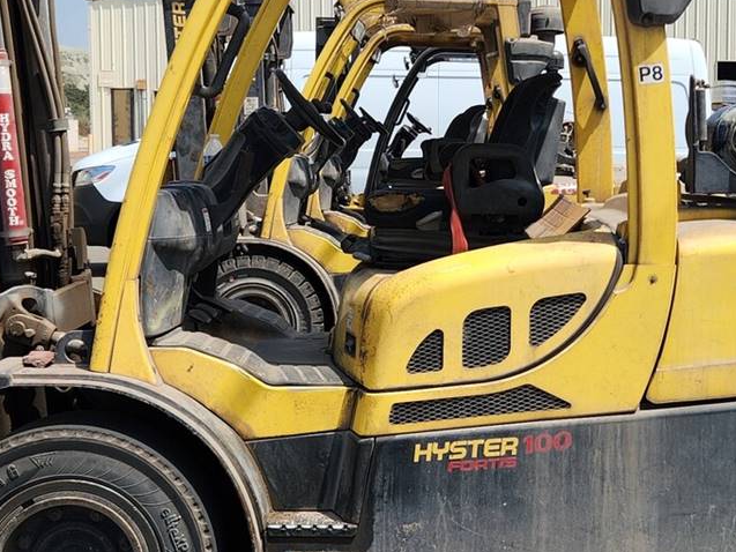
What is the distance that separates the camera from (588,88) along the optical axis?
6.15 m

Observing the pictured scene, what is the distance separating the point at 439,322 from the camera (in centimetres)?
385

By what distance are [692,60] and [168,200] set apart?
645 inches

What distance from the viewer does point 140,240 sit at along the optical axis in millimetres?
3982

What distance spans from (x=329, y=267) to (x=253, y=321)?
416 centimetres

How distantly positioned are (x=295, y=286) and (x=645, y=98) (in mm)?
5136

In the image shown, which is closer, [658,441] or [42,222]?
[658,441]

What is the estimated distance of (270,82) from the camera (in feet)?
35.9

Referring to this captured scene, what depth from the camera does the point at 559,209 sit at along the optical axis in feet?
14.9

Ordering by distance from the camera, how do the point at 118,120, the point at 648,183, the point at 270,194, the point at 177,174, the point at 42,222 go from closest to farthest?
1. the point at 648,183
2. the point at 42,222
3. the point at 177,174
4. the point at 270,194
5. the point at 118,120

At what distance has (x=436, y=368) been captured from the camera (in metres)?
3.87

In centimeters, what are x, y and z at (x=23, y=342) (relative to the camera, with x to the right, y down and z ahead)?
(-106, 20, 419)

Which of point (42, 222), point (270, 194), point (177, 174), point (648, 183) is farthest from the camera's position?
point (270, 194)

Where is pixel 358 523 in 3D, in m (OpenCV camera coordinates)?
(-0.02, 0.74, 3.92)

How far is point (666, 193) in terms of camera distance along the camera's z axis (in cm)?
378

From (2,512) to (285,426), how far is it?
0.84 metres

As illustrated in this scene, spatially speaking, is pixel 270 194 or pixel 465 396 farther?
pixel 270 194

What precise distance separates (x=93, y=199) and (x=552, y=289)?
246 cm

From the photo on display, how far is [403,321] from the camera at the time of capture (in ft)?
12.7

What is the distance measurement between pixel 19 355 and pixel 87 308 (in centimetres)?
51

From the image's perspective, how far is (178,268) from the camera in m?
4.31

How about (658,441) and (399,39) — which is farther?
(399,39)

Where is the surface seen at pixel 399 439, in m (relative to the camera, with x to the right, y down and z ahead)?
(0.10, 0.48, 3.89)
